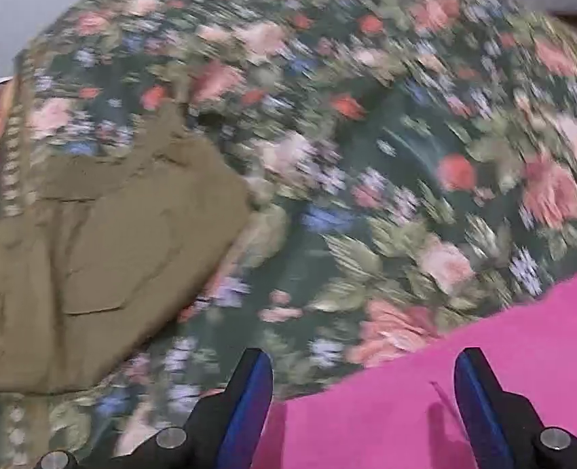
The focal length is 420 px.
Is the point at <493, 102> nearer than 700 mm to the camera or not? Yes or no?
yes

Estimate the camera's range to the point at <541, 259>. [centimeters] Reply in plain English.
The camera sees the point at <541, 259> at a depth of 22.4 cm.

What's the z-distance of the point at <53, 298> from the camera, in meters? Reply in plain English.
The point at <53, 298> lies at roughly 0.295 m from the camera.

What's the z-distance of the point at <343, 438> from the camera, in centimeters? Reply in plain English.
The z-distance from the camera to the point at <343, 438> is 14.7 cm.

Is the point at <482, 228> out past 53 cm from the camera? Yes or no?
no

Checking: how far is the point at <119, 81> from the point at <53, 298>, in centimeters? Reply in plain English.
The point at <53, 298> lies at a distance from the point at <119, 81> of about 25.2 cm.

